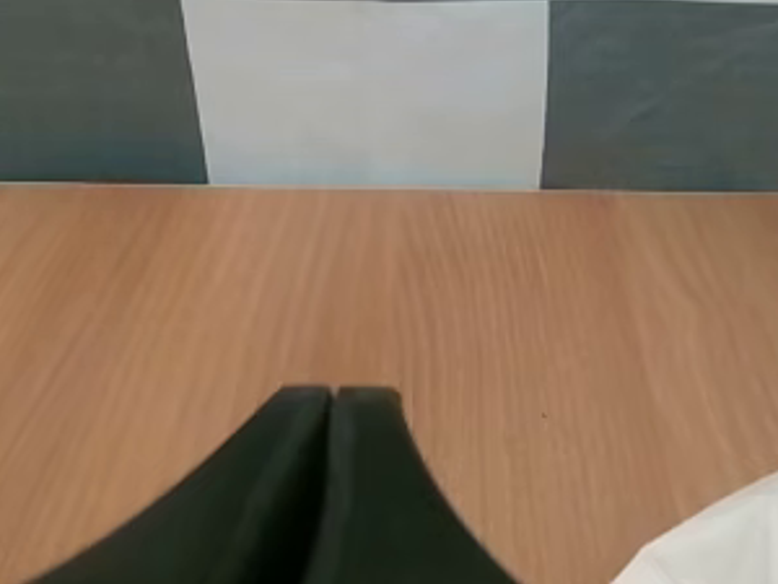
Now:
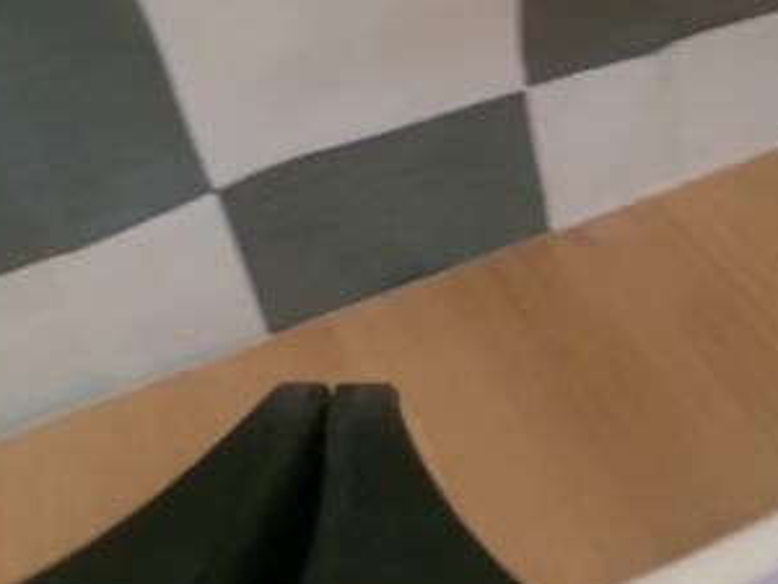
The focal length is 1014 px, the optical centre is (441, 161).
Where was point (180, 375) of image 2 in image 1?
[434, 195]
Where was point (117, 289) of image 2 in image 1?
[413, 67]
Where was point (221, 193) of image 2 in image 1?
[555, 5]
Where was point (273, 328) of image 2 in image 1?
[544, 183]
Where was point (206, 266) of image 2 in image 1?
[508, 78]
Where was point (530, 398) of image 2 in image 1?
out of view
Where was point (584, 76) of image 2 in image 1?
out of view
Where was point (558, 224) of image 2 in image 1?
out of view
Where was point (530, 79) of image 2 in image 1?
out of view
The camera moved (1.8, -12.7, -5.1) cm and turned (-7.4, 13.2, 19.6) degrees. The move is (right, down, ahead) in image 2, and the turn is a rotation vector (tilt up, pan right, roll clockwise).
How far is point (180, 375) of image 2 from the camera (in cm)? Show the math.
Same point in image 1: (434, 195)
Lens distortion: small
Corrected for the turn = (434, 195) rotated by (7.4, -13.2, -19.6) degrees = (189, 106)
Disparity in y = 106 - 375 = -269 px
Pixels from centre = 106 - 161 = -55 px
Depth = (focal length * move down - pixels from centre * move ahead) / disparity = (1014 * (-12.7) - (-55) * (-5.1)) / (-269) = (-12877.8 - 280.5) / (-269) = -13158.3 / (-269) = 48.9 cm
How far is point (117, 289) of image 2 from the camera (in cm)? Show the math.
Same point in image 1: (413, 67)
Lens distortion: small
Corrected for the turn = (413, 67) rotated by (7.4, -13.2, -19.6) degrees = (119, -14)
Disparity in y = -14 - 289 = -303 px
Pixels from centre = -14 - 161 = -175 px
Depth = (focal length * move down - pixels from centre * move ahead) / disparity = (1014 * (-12.7) - (-175) * (-5.1)) / (-303) = (-12877.8 - 892.5) / (-303) = -13770.3 / (-303) = 45.4 cm
